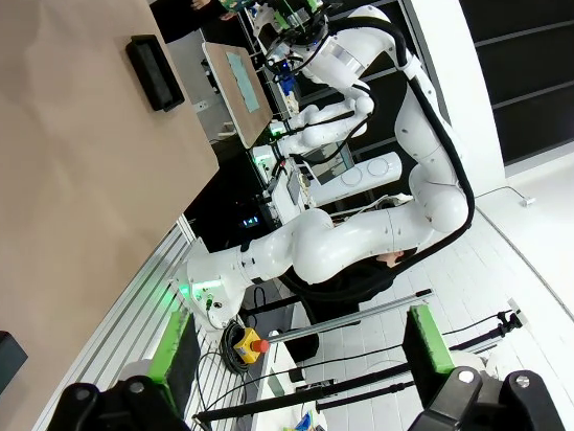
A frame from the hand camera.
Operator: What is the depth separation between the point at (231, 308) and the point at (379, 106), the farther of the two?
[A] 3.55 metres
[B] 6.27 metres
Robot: A
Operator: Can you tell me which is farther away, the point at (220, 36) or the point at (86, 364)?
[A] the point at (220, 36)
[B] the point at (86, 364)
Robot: A
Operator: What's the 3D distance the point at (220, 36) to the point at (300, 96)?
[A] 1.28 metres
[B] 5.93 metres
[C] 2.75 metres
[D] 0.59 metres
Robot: A
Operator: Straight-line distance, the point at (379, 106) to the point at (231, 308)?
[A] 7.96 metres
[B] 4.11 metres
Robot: B
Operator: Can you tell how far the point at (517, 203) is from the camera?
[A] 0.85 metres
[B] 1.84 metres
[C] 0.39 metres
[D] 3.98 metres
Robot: D
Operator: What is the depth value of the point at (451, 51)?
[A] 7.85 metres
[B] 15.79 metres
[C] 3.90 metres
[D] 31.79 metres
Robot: C
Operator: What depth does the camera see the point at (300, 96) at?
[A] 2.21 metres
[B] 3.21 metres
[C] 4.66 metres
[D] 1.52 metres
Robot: C
